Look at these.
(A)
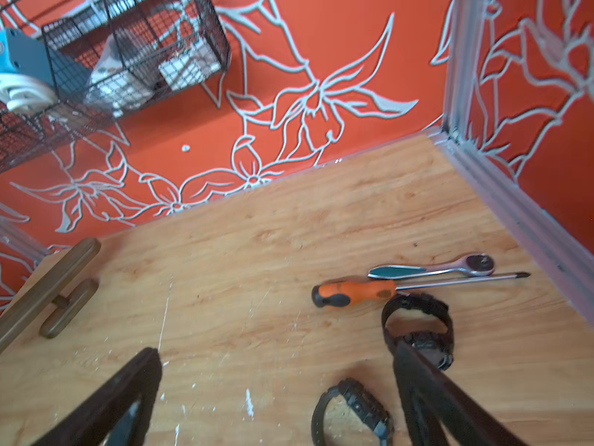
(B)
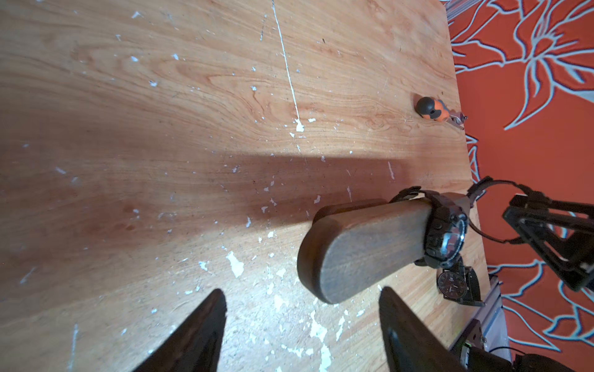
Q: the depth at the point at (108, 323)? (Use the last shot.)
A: ~12.3 centimetres.
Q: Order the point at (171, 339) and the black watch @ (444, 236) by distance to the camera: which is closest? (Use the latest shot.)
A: The point at (171, 339).
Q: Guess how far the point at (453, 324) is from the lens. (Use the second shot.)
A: ~38.2 centimetres.
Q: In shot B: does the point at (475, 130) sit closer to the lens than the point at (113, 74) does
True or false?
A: False.
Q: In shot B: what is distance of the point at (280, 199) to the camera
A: ~20.1 centimetres.
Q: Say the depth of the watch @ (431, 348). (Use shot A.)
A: ~25.8 centimetres.
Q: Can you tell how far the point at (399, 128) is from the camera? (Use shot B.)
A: ~35.1 centimetres.
